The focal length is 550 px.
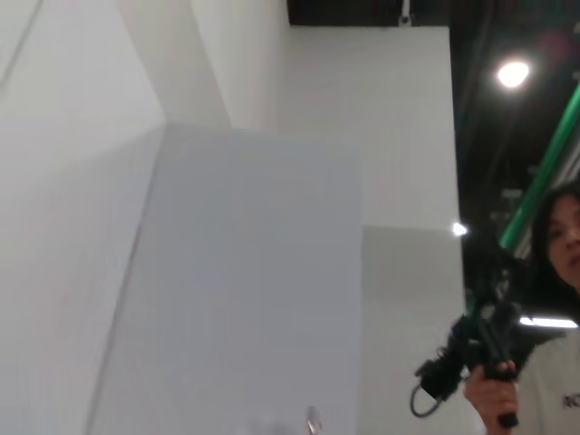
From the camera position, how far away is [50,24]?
2.227 feet

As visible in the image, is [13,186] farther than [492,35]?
No

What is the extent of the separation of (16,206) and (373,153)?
1726mm

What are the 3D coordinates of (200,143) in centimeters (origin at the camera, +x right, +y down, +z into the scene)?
(-15.9, -14.6, 105.5)

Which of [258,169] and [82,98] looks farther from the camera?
[258,169]

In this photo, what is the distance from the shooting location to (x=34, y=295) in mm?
673

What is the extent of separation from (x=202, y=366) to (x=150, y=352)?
8.4 centimetres

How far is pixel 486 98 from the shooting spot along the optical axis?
3.879 metres

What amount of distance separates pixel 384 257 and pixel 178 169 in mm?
1123

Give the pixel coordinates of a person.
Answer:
(544, 363)

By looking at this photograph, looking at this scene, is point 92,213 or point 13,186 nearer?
point 13,186

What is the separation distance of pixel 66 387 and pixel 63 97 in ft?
1.275

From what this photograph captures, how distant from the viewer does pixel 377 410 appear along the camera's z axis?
1719 mm

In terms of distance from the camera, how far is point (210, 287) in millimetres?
915

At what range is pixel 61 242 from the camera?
723 millimetres

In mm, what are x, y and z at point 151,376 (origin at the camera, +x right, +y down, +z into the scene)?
(-201, 238, 843)

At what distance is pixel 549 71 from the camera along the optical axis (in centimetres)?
371.7

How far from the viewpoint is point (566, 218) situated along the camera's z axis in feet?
3.640
